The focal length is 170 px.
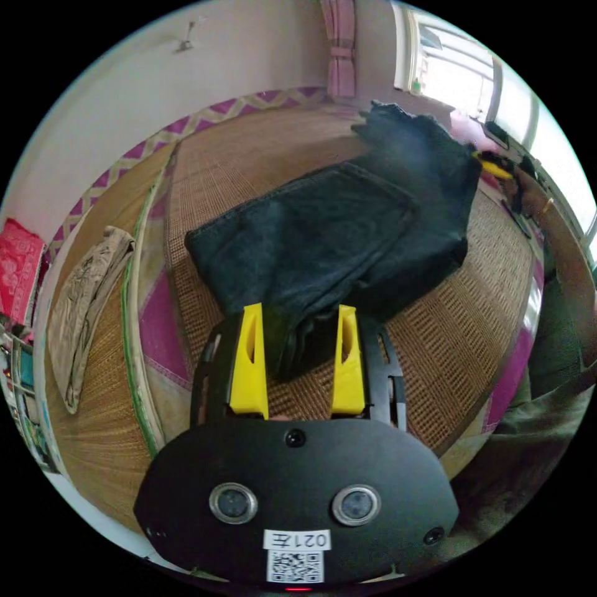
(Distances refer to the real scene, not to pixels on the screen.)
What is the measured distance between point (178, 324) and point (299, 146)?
566mm

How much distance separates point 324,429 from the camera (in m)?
0.048

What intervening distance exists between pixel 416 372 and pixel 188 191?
58.8cm

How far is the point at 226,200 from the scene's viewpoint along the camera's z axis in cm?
30.3

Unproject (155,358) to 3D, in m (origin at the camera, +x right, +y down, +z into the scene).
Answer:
(-0.222, 0.084, 0.202)

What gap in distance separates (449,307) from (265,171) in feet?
1.486

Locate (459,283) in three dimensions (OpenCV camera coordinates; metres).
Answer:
(0.238, -0.029, 0.202)

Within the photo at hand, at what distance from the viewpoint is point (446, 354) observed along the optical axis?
170 mm

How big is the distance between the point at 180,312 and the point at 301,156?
1.522ft

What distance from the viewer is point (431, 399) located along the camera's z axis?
0.151m

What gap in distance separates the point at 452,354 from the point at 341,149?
0.558 m

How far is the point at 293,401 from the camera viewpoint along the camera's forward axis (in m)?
0.167

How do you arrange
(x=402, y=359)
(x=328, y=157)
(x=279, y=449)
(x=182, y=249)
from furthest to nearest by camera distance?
1. (x=328, y=157)
2. (x=182, y=249)
3. (x=402, y=359)
4. (x=279, y=449)

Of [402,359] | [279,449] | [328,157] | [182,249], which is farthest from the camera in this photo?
[328,157]

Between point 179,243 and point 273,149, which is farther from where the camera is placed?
point 273,149

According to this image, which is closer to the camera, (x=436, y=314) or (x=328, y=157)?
(x=436, y=314)

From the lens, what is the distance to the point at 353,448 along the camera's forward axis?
0.139 feet

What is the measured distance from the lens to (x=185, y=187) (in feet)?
1.168

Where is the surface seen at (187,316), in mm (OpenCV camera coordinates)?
(-159, 19, 212)

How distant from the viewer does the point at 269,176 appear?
33.0cm

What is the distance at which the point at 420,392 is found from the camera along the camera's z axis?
0.158 metres

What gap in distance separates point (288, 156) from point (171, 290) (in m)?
0.435

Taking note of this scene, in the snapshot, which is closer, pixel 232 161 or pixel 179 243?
pixel 179 243
